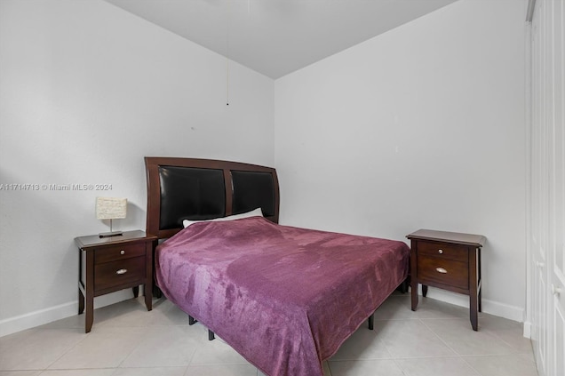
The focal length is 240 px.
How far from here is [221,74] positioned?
3304 millimetres

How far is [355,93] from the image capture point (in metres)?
3.07

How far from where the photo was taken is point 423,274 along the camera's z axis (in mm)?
2127

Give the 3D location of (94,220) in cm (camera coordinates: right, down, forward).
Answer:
(-180, 32, 229)

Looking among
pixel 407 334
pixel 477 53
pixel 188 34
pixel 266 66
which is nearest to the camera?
pixel 407 334

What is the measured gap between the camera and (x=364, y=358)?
5.21 feet

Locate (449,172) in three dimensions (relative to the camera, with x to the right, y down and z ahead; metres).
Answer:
(1.66, -0.15, 2.38)

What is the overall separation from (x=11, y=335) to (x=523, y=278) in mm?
4172

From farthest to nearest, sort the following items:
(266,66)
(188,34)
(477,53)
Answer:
(266,66)
(188,34)
(477,53)

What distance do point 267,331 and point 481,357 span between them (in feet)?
4.89

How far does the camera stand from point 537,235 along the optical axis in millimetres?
1516

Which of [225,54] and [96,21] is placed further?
[225,54]

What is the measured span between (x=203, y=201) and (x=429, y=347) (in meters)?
2.48

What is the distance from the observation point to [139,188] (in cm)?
257

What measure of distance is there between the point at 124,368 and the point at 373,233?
2.58 meters

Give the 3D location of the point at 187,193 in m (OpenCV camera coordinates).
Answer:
(-1.08, 0.06, 2.71)

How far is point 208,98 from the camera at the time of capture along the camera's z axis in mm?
3167

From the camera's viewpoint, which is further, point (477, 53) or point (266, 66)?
point (266, 66)

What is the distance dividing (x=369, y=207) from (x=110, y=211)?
2.74 m

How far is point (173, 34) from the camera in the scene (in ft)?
9.30

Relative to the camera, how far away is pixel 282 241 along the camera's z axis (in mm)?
2382

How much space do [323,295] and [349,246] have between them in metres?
0.94

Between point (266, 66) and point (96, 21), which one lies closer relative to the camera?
point (96, 21)
